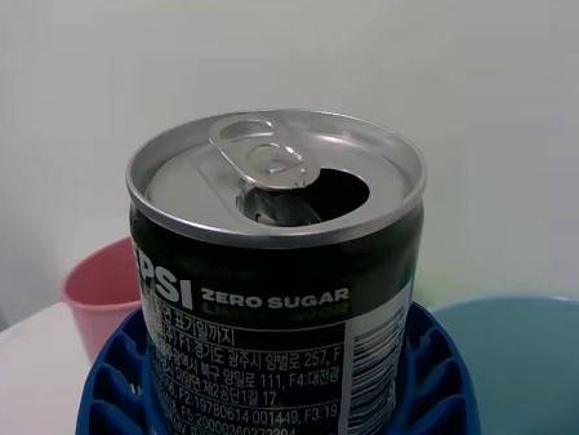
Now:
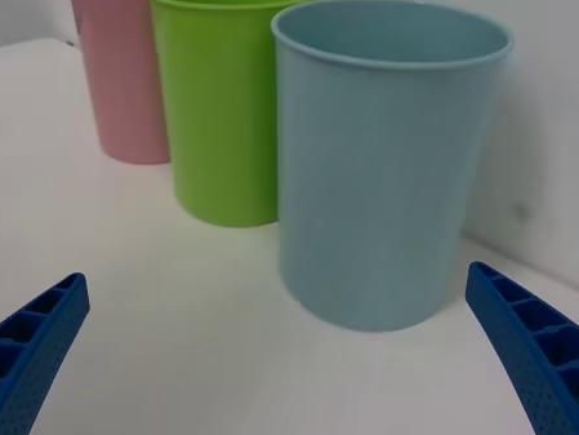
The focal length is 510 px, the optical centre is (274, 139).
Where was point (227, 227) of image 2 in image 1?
out of view
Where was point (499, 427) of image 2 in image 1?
out of view
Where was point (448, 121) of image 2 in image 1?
out of view
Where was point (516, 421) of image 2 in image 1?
out of view
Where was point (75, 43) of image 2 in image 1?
hidden
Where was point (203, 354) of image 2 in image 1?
out of view
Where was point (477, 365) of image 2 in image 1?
out of view
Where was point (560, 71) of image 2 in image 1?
out of view
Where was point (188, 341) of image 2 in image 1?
out of view
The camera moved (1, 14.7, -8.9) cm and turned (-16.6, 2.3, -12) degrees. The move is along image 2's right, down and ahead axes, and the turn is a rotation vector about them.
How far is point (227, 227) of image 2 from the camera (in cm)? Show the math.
Match in image 1: out of view, so can't triangulate
Depth ≈ 50.7 cm
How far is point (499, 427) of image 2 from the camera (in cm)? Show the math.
Match in image 1: out of view, so can't triangulate
Depth ≈ 32.7 cm
